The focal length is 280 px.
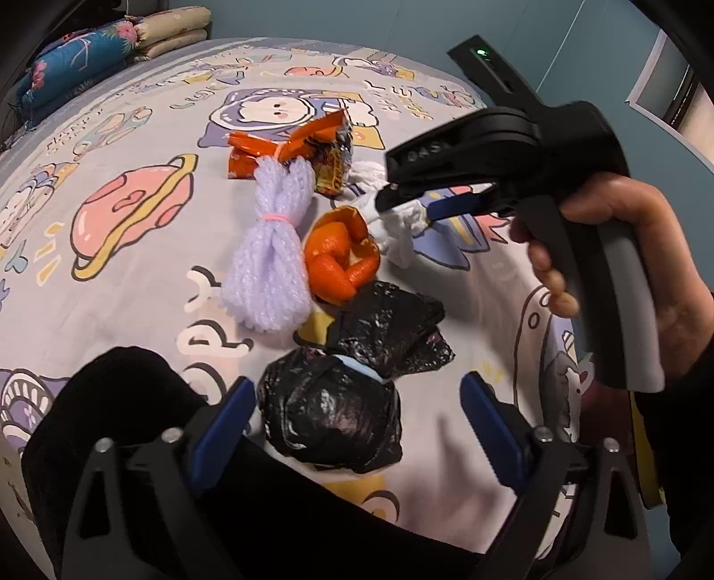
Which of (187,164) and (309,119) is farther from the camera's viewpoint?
(309,119)

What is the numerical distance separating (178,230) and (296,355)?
15.7 centimetres

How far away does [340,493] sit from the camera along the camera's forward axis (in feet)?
0.39

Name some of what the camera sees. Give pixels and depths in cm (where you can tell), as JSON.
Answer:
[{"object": "cartoon-print bedsheet", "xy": [134, 147]}, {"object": "tied black plastic bag", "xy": [333, 413], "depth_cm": 10.7}, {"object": "tissue", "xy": [397, 232], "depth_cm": 21.7}, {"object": "orange snack wrapper", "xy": [290, 152], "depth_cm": 21.2}, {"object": "black cloth", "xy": [134, 424]}, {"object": "lilac foam net", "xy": [272, 263]}]

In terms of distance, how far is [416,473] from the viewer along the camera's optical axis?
134 mm

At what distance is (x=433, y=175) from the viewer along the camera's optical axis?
0.451 ft

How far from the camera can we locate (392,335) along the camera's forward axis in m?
0.14

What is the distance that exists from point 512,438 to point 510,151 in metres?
0.12

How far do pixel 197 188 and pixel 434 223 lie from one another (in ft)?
0.78

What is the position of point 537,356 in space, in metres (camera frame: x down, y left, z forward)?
(0.046, -0.155, 0.197)

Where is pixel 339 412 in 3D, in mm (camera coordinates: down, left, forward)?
(45, 8, 108)

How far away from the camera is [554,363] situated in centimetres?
19.6

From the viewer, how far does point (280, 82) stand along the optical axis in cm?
41.4

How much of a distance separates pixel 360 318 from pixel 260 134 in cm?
29.3

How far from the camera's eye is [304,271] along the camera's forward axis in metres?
0.15

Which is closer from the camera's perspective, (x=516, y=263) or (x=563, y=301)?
(x=563, y=301)

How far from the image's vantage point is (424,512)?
122 mm

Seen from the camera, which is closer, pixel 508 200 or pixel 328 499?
pixel 328 499
